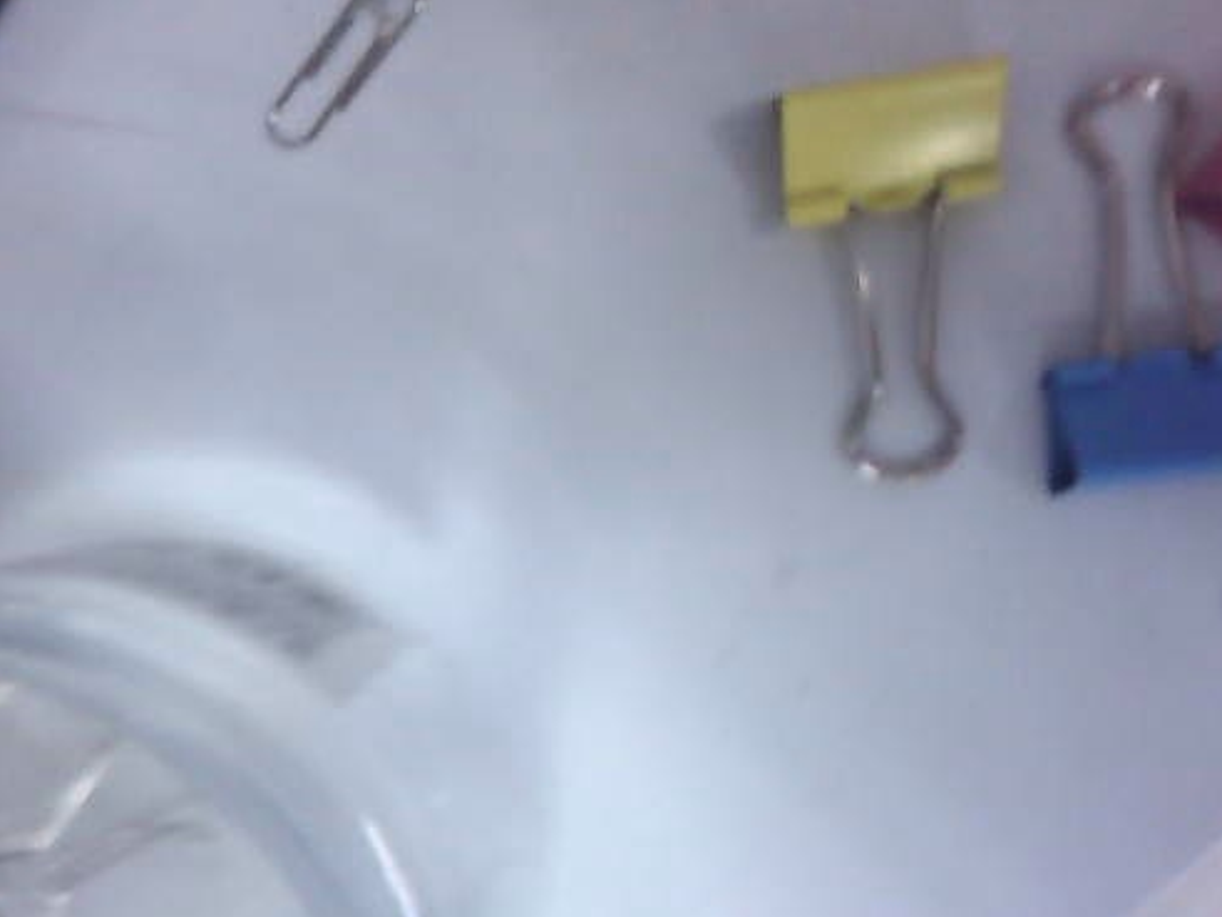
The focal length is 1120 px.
Estimate the distance from the camera to the yellow clip located at x=868, y=140. In inches, please.

5.3 in

How far is the yellow clip located at x=868, y=140 away from the blue clip located at x=1176, y=411? In inches, please.

1.9 in

What would a ruler say the yellow clip located at x=868, y=140 is, lengthwise? In inches, please.

1.0 in

Width of the yellow clip located at x=868, y=140 please. In inches, please.

0.6 in

From this vantage point, how far off is the blue clip located at x=1176, y=411? In inches, please.

5.3 in

